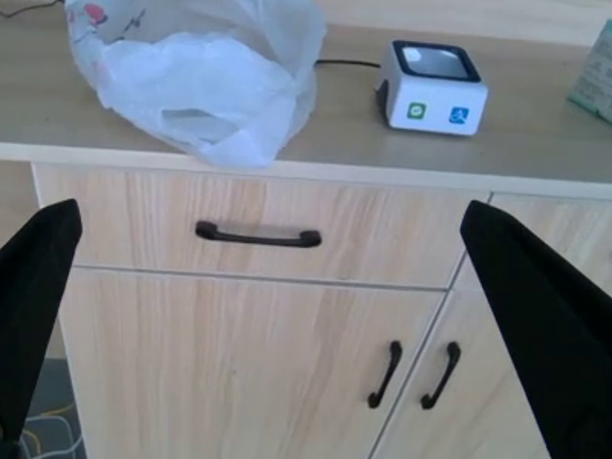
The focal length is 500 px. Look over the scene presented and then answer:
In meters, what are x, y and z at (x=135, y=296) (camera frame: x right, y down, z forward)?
(-0.195, 0.077, 0.562)

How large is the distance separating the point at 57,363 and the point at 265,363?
2.927 feet

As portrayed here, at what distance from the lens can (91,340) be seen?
1.966 ft

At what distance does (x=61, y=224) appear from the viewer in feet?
0.369

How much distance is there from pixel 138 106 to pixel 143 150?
5.1cm

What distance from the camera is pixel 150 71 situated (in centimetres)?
40.8

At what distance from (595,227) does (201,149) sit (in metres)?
0.414

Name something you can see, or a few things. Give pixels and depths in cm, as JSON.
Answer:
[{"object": "drawers", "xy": [254, 263], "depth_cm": 54.9}]

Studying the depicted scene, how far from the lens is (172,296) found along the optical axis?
56.7cm

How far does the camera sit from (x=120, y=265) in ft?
1.750

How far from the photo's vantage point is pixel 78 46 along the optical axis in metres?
0.421

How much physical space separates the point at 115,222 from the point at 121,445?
42.5 centimetres

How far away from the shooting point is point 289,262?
0.553m

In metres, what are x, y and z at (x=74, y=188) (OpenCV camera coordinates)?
(-0.226, -0.039, 0.471)

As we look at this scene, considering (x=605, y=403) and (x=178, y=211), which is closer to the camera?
(x=605, y=403)

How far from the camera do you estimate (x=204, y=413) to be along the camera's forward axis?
0.706 meters

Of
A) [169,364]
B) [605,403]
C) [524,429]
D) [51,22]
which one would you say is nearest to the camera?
[605,403]

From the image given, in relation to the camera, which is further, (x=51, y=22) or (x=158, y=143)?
(x=51, y=22)
